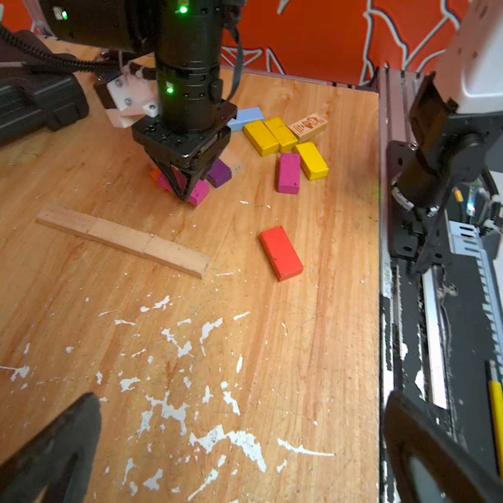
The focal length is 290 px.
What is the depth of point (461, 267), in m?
0.347
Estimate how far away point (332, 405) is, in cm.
27.1
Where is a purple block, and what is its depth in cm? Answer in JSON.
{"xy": [289, 175], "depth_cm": 39.9}
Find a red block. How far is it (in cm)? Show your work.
Pixel: (280, 252)
Opposite edges: (270, 229), (292, 276)
Size in the image = √((292 − 270)² + (276 − 229)²) = 52 px
Physical size ≈ 6.1 cm
Distance = focal length × physical size / size in the image = 290 × 6.1 / 52 = 34.0 cm
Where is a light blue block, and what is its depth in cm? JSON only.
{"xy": [247, 115], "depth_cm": 46.2}
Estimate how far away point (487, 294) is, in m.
0.331
